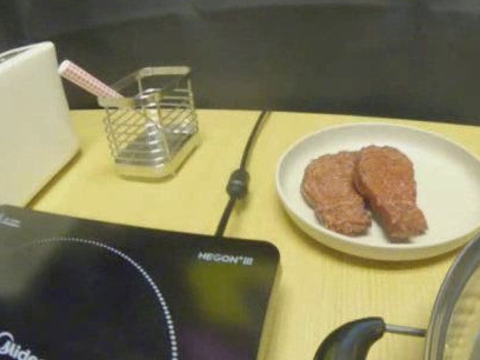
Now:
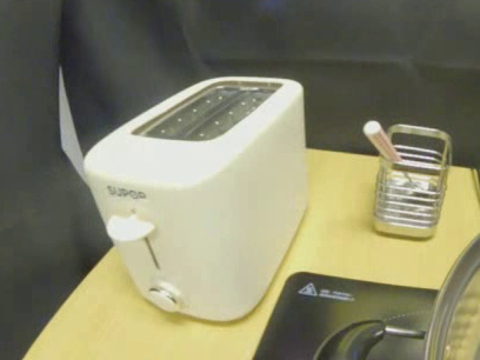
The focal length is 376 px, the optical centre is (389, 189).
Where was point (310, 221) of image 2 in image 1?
[74, 169]
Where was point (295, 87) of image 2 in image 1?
[45, 46]
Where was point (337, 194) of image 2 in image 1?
[109, 148]
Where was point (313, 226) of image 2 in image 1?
[73, 178]
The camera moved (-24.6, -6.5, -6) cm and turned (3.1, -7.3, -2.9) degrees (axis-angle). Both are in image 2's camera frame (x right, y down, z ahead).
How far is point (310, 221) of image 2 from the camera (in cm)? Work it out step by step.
Match in image 1: (74, 169)
Lens distortion: too large to triangulate
Depth ≈ 45.2 cm
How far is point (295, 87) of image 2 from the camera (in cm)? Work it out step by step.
Match in image 1: (45, 46)
Lens distortion: too large to triangulate
Depth ≈ 37.2 cm
